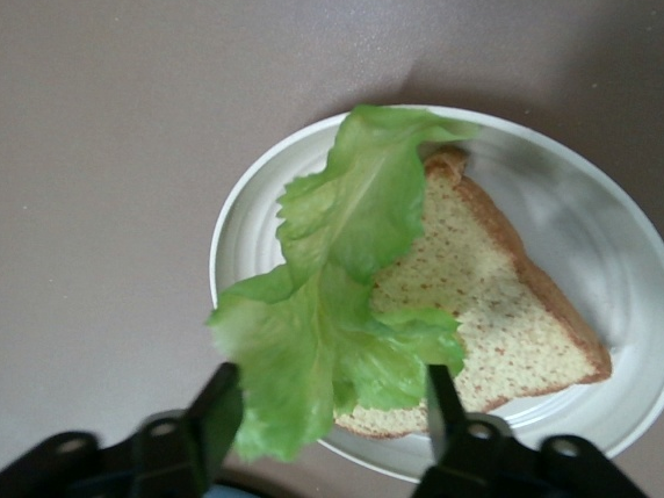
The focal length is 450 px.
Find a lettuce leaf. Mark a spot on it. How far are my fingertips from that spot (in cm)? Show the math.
Where the fingertips would meet: at (337, 384), depth ≈ 16.4 cm
Lettuce leaf: at (316, 353), depth ≈ 15.7 cm
Forward = object depth - fingertip depth = 15.7 - 16.4 = -0.7 cm
Right of the fingertips ≈ -0.7 cm
Down from the fingertips ≈ -1.4 cm
Straight-line distance = √(forward² + right² + down²) = √((-0.7)² + (-0.7)² + (-1.4)²) = 1.7 cm
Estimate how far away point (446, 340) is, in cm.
17.7
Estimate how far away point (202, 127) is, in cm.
21.2
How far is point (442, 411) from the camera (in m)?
0.123
